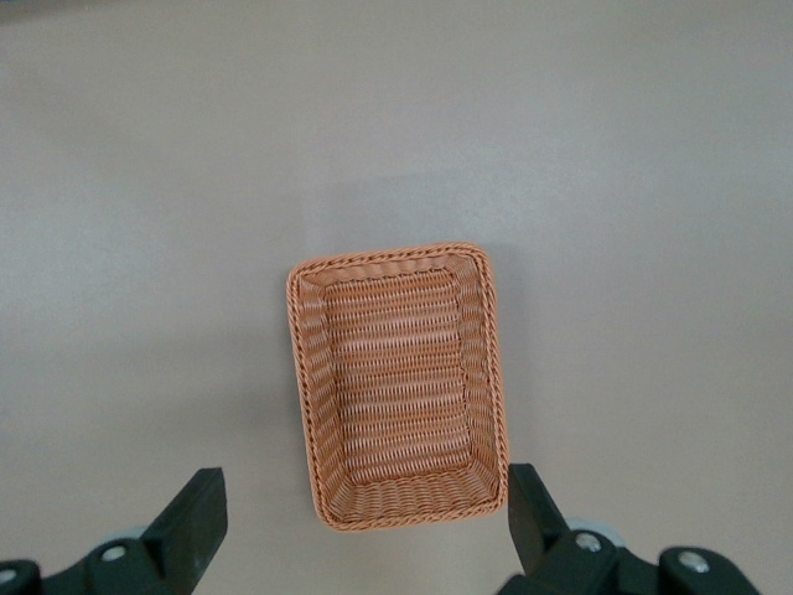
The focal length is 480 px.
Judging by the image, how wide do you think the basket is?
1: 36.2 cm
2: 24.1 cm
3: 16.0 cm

2: 24.1 cm

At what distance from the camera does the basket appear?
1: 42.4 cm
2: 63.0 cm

2: 63.0 cm

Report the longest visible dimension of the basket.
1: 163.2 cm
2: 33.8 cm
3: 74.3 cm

2: 33.8 cm

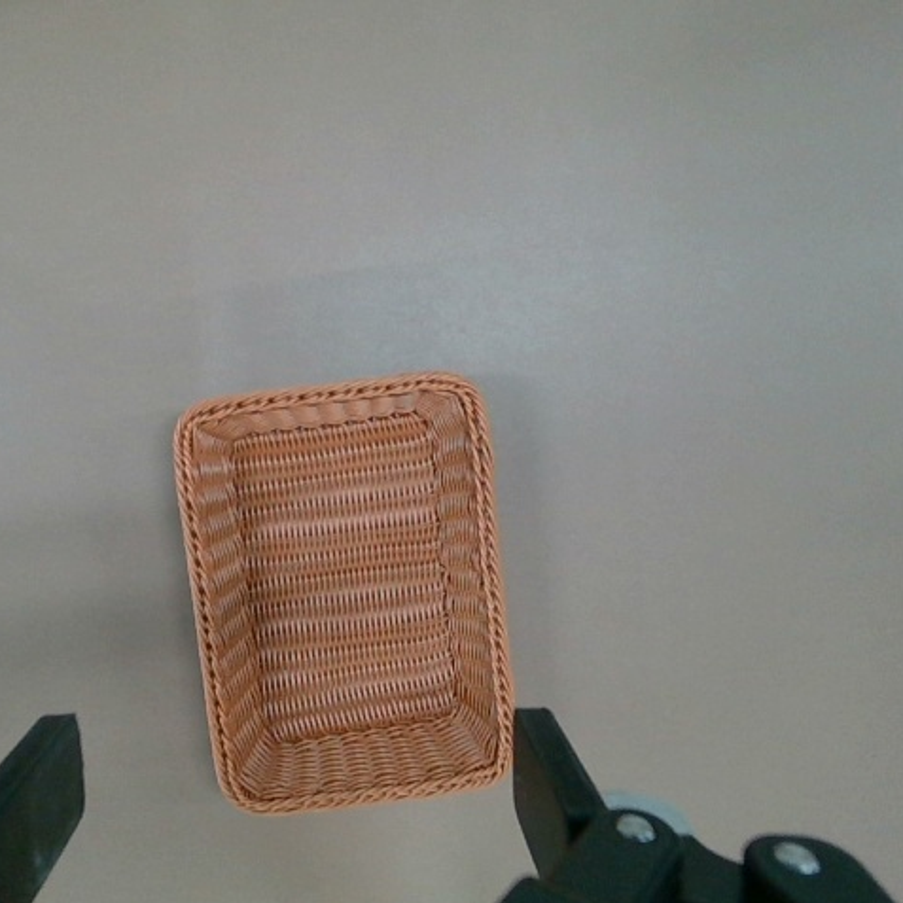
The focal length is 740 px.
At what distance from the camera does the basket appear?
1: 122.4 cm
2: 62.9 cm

2: 62.9 cm

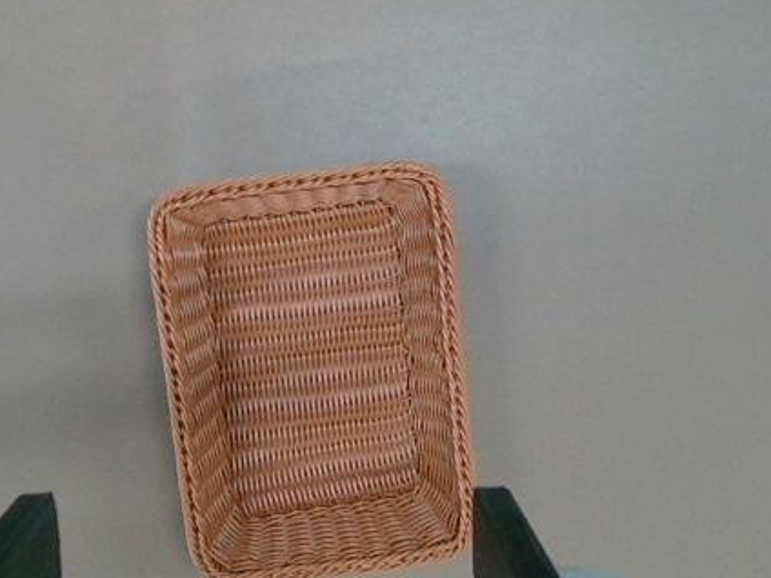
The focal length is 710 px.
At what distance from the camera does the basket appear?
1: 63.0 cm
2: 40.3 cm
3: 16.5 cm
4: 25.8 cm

1: 63.0 cm

